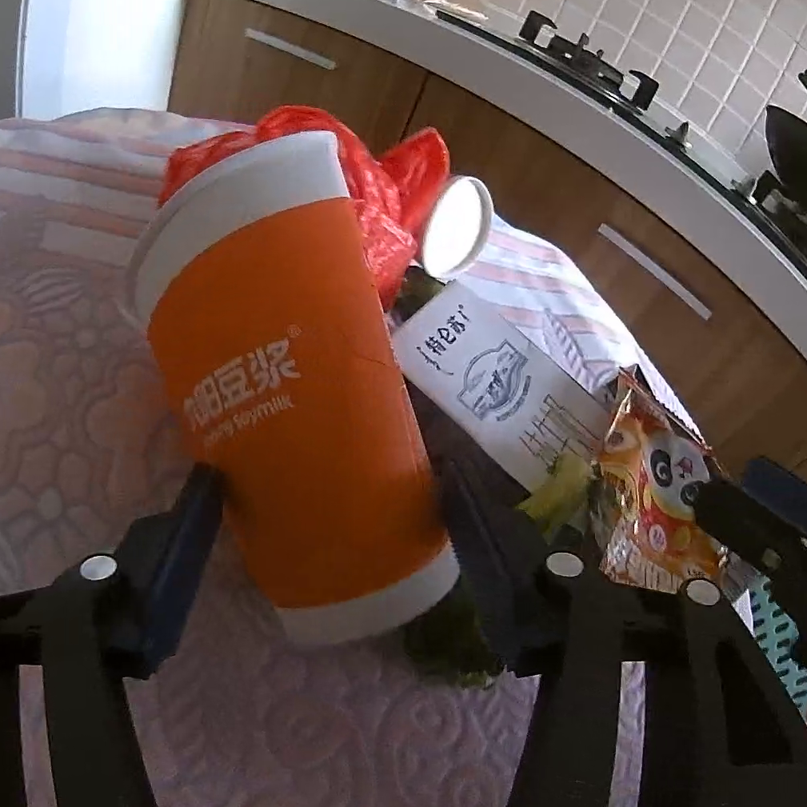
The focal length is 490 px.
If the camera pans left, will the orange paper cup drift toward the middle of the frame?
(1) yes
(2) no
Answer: 1
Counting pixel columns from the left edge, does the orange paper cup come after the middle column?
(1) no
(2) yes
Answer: 1
